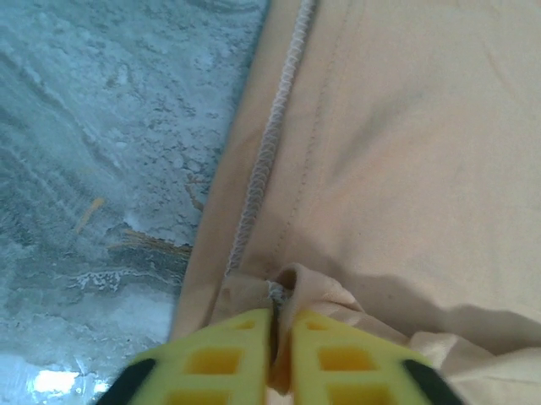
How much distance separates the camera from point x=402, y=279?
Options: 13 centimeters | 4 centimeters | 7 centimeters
13 centimeters
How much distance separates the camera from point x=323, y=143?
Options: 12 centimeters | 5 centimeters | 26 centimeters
12 centimeters
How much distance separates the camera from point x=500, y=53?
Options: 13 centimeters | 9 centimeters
13 centimeters
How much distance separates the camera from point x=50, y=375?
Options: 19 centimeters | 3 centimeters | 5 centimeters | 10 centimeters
10 centimeters
